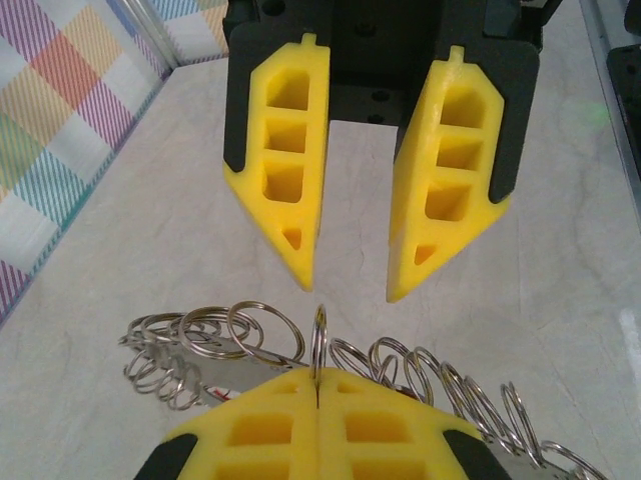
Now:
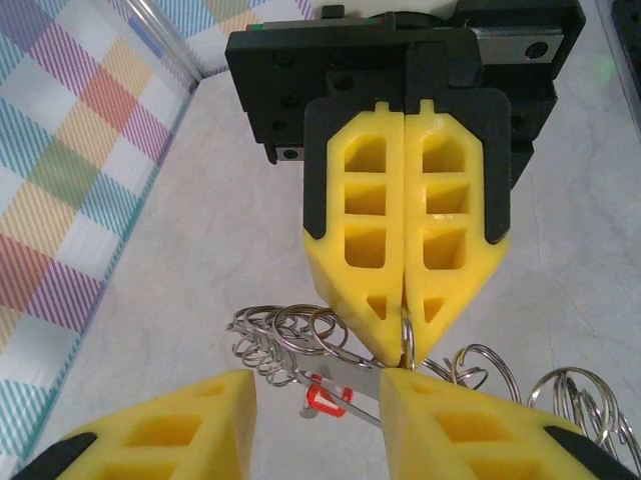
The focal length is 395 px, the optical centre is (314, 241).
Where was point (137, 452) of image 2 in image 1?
on the gripper
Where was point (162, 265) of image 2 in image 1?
[101, 264]
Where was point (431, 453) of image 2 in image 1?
on the gripper
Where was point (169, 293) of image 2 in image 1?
[104, 297]
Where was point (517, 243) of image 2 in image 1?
[497, 289]
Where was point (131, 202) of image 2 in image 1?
[77, 188]
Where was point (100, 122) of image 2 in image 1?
[52, 94]
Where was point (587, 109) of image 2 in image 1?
[578, 155]
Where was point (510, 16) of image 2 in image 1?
moved
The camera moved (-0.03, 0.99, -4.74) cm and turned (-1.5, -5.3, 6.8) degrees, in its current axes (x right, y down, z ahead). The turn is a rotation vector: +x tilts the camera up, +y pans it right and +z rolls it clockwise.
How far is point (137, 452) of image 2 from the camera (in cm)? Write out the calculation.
In image 1: it moves with the camera, so can't triangulate
Depth by eye ≈ 5.8 cm
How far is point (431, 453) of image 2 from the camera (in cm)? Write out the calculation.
In image 1: it moves with the camera, so can't triangulate
Depth by eye ≈ 5.7 cm
